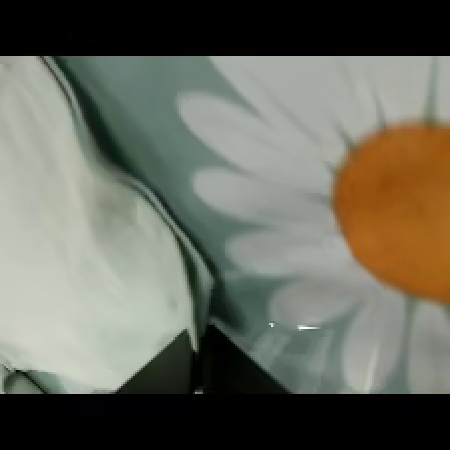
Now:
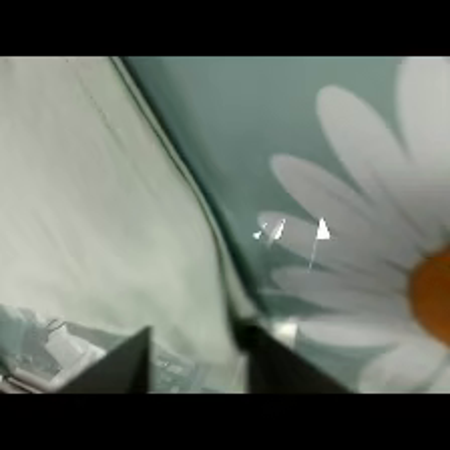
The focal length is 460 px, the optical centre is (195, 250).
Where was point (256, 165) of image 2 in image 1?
[171, 116]
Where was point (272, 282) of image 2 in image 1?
[229, 257]
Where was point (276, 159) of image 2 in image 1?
[183, 102]
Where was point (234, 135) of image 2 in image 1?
[146, 89]
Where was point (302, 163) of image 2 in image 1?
[203, 97]
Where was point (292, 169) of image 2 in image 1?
[198, 107]
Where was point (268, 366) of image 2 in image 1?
on the gripper
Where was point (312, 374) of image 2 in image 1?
on the gripper
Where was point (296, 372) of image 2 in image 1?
on the gripper
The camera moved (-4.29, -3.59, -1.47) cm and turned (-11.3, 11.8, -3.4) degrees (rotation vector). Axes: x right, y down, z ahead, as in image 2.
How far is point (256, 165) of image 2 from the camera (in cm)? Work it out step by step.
Match in image 1: (171, 116)
Lens distortion: small
Without the rotation = (171, 116) rotated by (11.3, -11.8, 3.4) degrees = (79, -1)
Disparity in x = 79 - 256 = -177 px
Pixels from centre = 79 - 195 = -116 px
Depth = (focal length * move right - pixels from centre * move ahead) / disparity = (460 * (-4.29) - (-116) * (-1.47)) / (-177) = (-1973.4 - 170.52) / (-177) = -2143.92 / (-177) = 12.1 cm
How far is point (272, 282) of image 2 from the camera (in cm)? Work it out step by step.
Match in image 1: (229, 257)
Lens distortion: small
Without the rotation = (229, 257) rotated by (11.3, -11.8, 3.4) degrees = (136, 164)
Disparity in x = 136 - 272 = -136 px
Pixels from centre = 136 - 195 = -59 px
Depth = (focal length * move right - pixels from centre * move ahead) / disparity = (460 * (-4.29) - (-59) * (-1.47)) / (-136) = (-1973.4 - 86.73) / (-136) = -2060.13 / (-136) = 15.1 cm
